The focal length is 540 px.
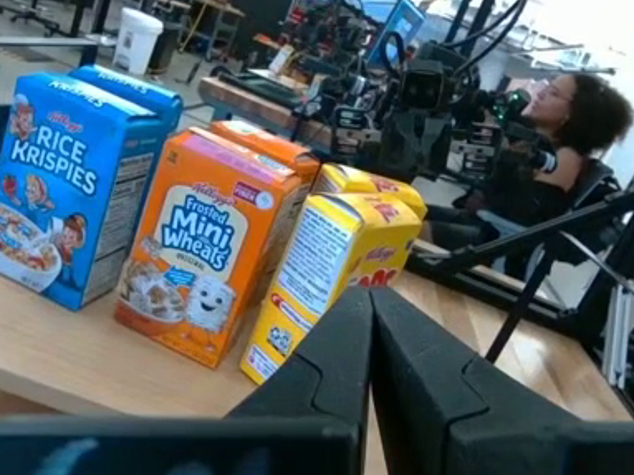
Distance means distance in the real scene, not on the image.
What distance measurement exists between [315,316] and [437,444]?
0.783 feet

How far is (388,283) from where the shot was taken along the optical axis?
1.167 ft

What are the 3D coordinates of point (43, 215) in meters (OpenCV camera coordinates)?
(-0.159, -0.013, 0.312)

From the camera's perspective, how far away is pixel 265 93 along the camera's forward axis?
1875mm

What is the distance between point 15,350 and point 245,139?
0.609ft

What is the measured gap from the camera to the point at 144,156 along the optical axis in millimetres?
318

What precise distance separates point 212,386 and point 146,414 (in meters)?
0.047

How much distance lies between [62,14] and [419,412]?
563.7cm

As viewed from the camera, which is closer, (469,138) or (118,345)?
(118,345)

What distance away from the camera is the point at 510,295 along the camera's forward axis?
78.7 cm

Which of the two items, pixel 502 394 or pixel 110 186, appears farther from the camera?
pixel 110 186

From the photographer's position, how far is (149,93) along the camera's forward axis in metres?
0.368

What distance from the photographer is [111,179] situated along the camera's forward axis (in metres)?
0.298

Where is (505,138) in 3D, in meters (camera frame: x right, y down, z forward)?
(0.213, -0.112, 0.596)

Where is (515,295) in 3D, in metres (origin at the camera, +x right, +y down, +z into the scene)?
(0.294, 0.085, 0.791)

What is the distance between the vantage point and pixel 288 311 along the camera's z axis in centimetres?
30.9

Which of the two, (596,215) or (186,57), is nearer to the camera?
(596,215)

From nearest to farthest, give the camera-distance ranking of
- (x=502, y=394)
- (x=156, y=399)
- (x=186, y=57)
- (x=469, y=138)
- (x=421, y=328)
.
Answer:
(x=502, y=394) → (x=421, y=328) → (x=156, y=399) → (x=469, y=138) → (x=186, y=57)

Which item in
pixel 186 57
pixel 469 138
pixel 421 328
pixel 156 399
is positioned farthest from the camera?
pixel 186 57

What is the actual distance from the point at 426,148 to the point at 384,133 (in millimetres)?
50

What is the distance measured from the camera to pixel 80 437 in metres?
0.034

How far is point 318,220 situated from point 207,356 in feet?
0.356

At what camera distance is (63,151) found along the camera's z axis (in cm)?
30.0
